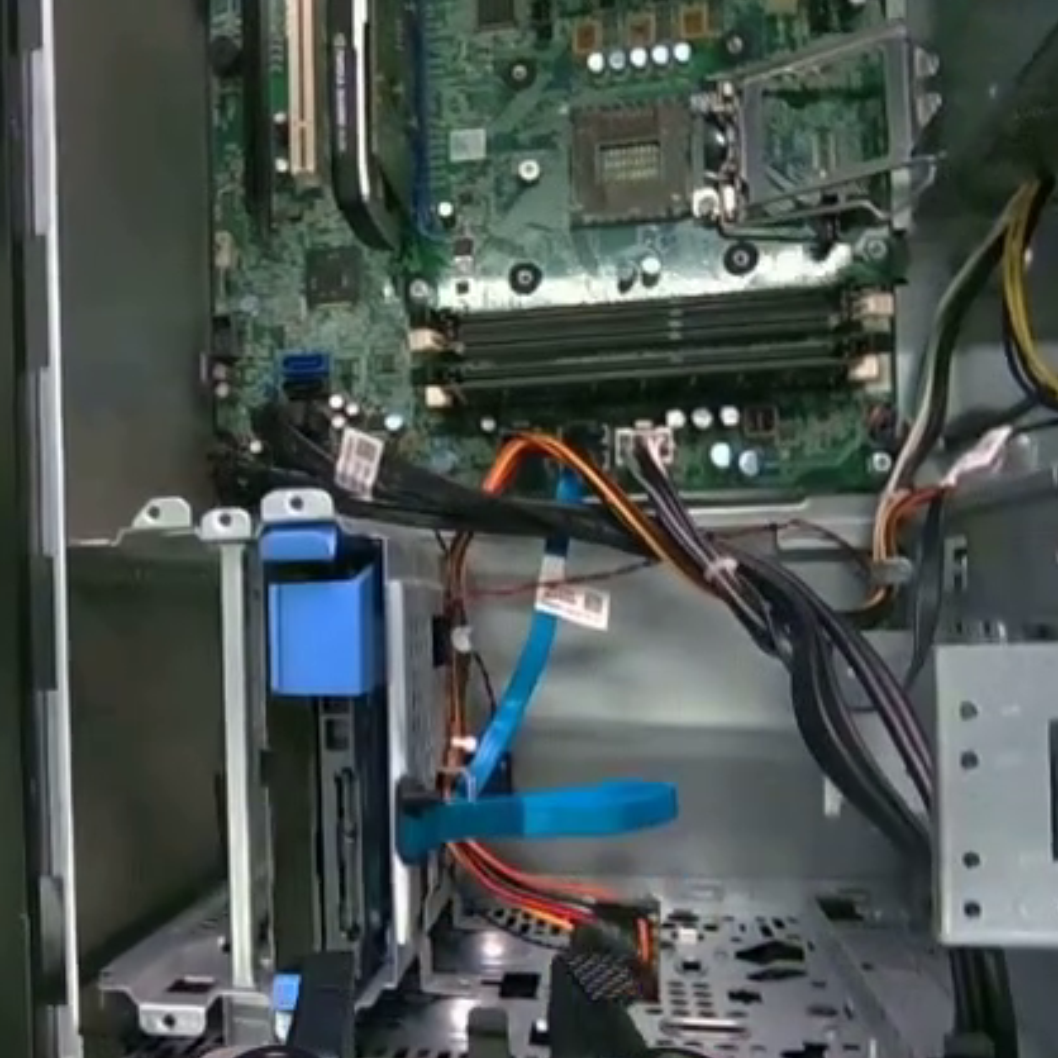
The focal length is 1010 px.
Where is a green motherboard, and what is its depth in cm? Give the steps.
Position in the image: (583, 284)
Endpoints: (213, 245), (899, 245)
Apparent span = 899 - 213 = 686 px
Actual span ≈ 24.6 cm
Distance = focal length × actual span / apparent span = 1010 × 24.6 / 686 = 36.2 cm
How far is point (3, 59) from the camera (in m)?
0.23
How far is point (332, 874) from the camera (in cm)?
24.1
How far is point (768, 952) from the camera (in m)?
0.32
